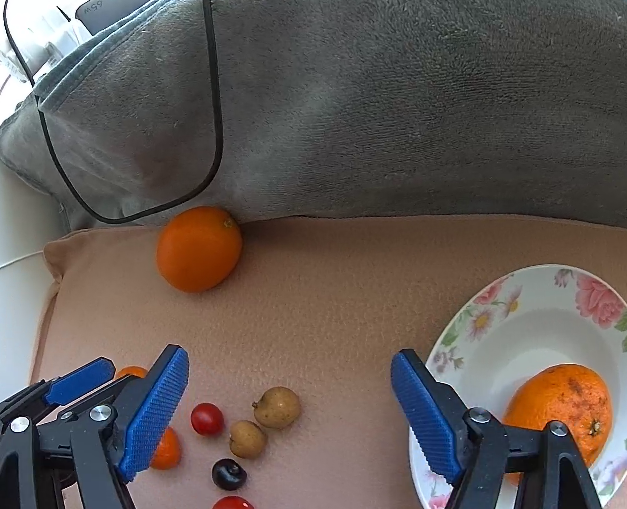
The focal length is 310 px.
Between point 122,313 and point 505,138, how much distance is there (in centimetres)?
33.5

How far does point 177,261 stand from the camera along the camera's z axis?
8.38 inches

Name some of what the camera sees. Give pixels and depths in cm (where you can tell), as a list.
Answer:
- grey blanket [385, 103]: 11.4 cm
- black cable [213, 78]
- large smooth orange [199, 248]: 21.0 cm
- peach-coloured cushion [335, 313]: 20.7 cm
- white plate [536, 324]: 15.2 cm

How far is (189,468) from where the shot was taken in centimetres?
17.9

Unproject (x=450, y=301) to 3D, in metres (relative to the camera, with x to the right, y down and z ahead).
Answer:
(0.091, 0.030, 0.187)

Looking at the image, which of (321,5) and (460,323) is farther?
(460,323)

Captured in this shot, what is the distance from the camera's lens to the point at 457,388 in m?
0.15

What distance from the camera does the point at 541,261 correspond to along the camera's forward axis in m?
0.17

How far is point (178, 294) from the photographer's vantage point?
0.25m

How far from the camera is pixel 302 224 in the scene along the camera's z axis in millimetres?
240

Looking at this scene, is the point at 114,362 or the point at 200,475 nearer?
the point at 200,475

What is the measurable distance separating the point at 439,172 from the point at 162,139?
16.4 cm

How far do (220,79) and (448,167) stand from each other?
124 millimetres

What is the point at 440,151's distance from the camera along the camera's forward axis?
133 mm

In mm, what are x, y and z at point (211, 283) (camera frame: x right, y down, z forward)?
(-79, 22, 229)

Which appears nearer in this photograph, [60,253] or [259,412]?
[259,412]

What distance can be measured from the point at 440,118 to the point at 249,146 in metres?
0.11

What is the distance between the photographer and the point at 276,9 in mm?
95
